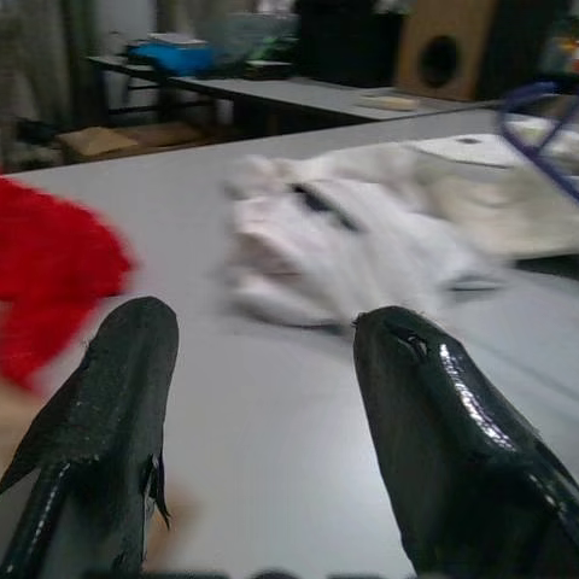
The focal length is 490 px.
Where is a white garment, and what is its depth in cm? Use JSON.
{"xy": [309, 268], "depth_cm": 30.0}
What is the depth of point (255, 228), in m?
0.328
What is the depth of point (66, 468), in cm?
5.8
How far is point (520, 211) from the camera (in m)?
0.443
